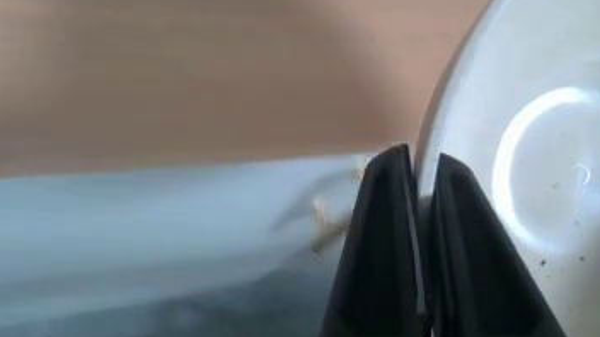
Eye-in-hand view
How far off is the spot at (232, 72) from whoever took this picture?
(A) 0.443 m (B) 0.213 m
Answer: (B)
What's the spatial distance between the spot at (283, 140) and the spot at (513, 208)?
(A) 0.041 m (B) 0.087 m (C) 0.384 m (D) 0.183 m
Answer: (B)
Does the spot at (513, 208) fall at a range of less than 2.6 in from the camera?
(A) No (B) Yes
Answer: (A)
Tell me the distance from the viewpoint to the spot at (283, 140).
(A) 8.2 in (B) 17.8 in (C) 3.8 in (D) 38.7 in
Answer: (A)
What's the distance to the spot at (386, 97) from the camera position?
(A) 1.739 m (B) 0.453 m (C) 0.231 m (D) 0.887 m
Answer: (C)
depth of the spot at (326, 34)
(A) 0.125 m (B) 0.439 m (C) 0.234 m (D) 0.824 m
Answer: (C)
